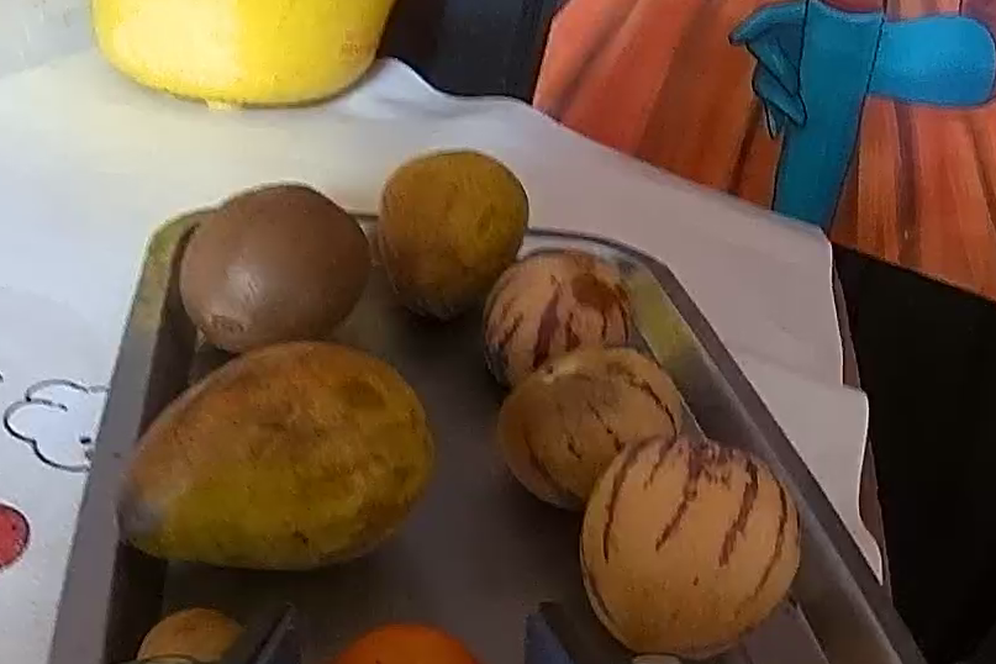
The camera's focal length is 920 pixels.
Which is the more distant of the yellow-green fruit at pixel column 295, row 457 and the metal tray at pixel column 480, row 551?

metal tray

